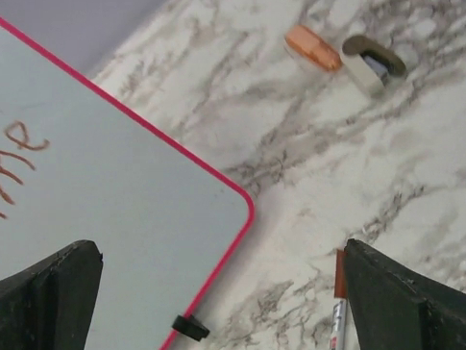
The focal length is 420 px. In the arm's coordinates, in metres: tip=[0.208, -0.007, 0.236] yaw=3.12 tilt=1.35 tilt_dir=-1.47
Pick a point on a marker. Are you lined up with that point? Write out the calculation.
Marker: at (338, 331)
Going straight down, the gripper lands at: (372, 330)
Offset right in the image ≈ -0.025 m
Offset up in the image ≈ 0.000 m
Image right, in the arm's axes = (cos(yaw), sin(yaw)) = (cos(3.12), sin(3.12)) = (-1.000, 0.022)
Image up, in the arm's axes = (-sin(yaw), cos(yaw)) = (-0.022, -1.000)
Move = offset right × image right + offset up × image up = -0.025 × (-1.000, 0.022) + 0.000 × (-0.022, -1.000) = (0.025, -0.001) m
Goal = tip + move = (0.208, -0.007) + (0.025, -0.001) = (0.233, -0.008) m
Length of the move = √(0.025² + (-0.001)²) = 0.025 m
Lined up (within 0.02 m)? 0.025 ≥ 0.02, so no
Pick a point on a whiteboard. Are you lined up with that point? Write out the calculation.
Whiteboard: at (2, 164)
Going straight down, the gripper lands at: (372, 330)
Offset right in the image ≈ -0.234 m
Offset up in the image ≈ 0.122 m
Image right, in the arm's axes = (cos(yaw), sin(yaw)) = (cos(3.12), sin(3.12)) = (-1.000, 0.022)
Image up, in the arm's axes = (-sin(yaw), cos(yaw)) = (-0.022, -1.000)
Move = offset right × image right + offset up × image up = -0.234 × (-1.000, 0.022) + 0.122 × (-0.022, -1.000) = (0.231, -0.127) m
Goal = tip + move = (0.208, -0.007) + (0.231, -0.127) = (0.439, -0.134) m
Length of the move = √(0.231² + (-0.127)²) = 0.264 m
Lined up (within 0.02 m)? 0.264 ≥ 0.02, so no
